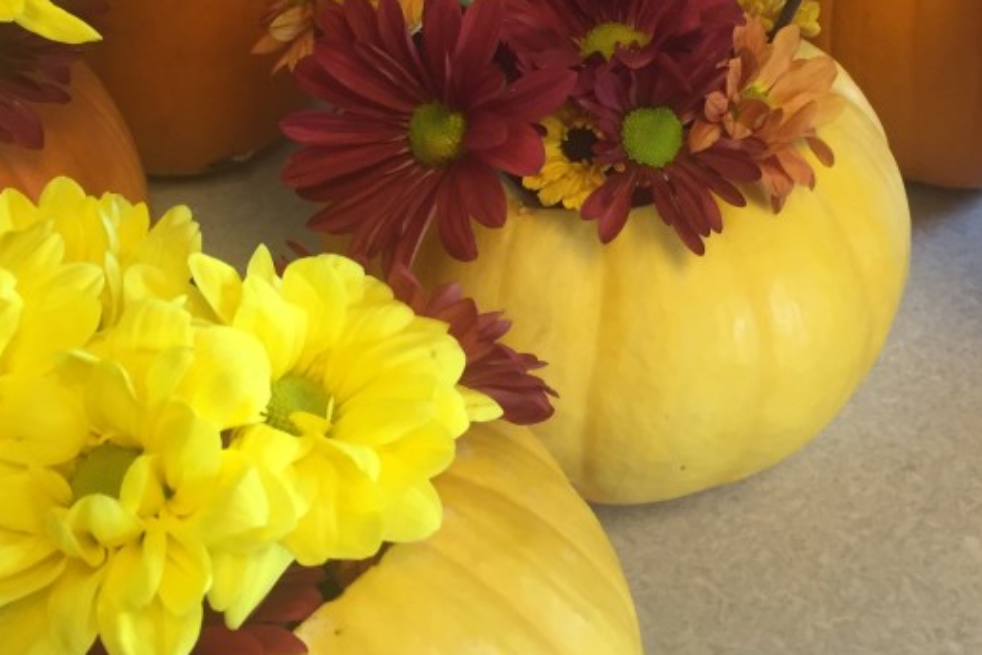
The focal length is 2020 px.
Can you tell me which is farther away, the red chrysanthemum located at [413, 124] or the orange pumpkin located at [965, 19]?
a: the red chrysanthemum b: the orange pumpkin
b
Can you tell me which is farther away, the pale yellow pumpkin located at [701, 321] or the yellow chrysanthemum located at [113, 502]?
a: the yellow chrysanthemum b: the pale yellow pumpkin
b
